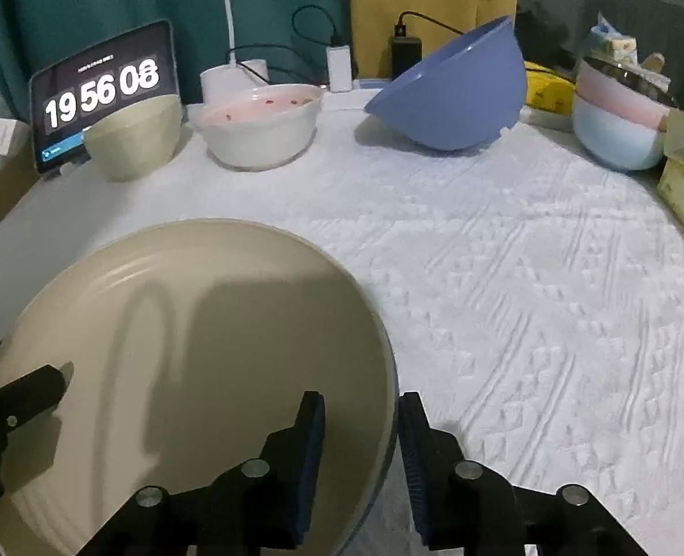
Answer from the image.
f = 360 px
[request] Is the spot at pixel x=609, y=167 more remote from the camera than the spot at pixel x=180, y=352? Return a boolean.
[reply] True
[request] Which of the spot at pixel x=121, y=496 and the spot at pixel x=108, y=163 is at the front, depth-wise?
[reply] The spot at pixel x=121, y=496 is the nearer one.
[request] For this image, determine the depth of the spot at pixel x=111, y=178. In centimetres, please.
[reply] I'd say 33.1 centimetres.
